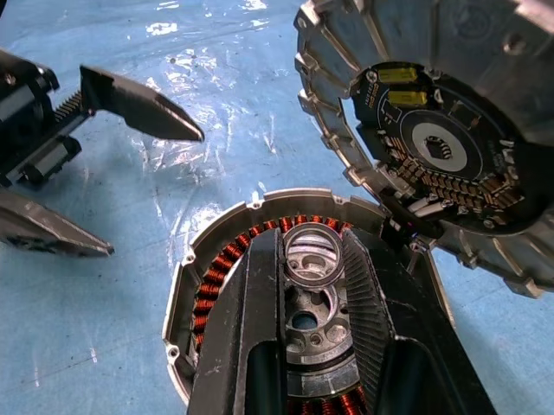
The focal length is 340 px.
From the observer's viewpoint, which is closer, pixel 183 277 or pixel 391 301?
pixel 391 301

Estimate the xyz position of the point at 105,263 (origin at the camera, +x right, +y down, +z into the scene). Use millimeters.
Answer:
(-82, 26, 167)

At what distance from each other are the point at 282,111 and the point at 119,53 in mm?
189

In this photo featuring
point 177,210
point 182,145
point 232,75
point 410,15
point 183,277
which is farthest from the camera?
point 232,75

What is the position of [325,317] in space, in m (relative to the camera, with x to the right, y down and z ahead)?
(0.017, 0.035, 0.112)

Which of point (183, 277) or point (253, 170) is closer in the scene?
point (183, 277)

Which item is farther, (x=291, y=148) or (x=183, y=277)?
(x=291, y=148)

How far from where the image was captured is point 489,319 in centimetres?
13.6

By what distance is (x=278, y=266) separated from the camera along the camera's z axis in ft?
0.262

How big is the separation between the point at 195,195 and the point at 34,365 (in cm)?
10.4

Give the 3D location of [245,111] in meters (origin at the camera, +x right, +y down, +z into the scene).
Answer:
(-0.018, -0.068, 0.236)

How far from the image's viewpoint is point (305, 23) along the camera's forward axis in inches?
3.08

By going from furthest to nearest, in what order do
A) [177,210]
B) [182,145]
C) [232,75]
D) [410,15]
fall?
[232,75] → [182,145] → [177,210] → [410,15]

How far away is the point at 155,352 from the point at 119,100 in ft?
0.416

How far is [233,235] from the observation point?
126 mm

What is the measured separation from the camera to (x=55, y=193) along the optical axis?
199 mm

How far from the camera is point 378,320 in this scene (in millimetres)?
68

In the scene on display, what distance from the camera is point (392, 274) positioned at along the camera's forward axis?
0.075 metres

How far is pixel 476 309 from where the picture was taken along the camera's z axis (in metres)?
0.139

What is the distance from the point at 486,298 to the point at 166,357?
134 mm

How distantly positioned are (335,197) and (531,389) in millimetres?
97

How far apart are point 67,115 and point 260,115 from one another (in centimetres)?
11.4

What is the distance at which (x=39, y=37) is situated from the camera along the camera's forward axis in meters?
0.356
